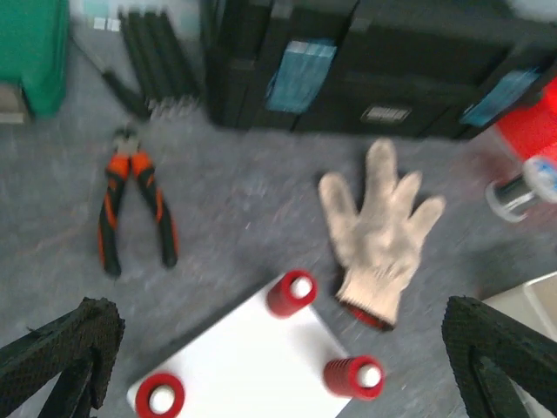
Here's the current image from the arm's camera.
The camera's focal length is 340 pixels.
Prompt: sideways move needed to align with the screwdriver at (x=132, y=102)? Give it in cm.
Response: Left: 17.8 cm.

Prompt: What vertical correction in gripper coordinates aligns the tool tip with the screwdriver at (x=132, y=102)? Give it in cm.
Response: Up: 2.7 cm.

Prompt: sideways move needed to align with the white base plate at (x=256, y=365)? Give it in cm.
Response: Left: 3.4 cm.

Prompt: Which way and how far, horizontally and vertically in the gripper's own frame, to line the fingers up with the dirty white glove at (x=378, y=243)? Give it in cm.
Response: Right: 8.3 cm and down: 10.6 cm.

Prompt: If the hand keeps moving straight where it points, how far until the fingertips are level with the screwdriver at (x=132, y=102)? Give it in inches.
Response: 12.0 in.

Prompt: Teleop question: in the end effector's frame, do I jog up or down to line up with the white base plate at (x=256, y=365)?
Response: Down.

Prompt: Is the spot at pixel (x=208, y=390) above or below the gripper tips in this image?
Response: Below.

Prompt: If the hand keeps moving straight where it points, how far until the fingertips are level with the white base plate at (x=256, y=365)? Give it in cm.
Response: 13.1 cm.

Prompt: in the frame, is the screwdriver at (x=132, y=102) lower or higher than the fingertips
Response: Higher.

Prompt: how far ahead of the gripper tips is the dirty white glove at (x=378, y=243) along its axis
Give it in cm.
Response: 23.8 cm.

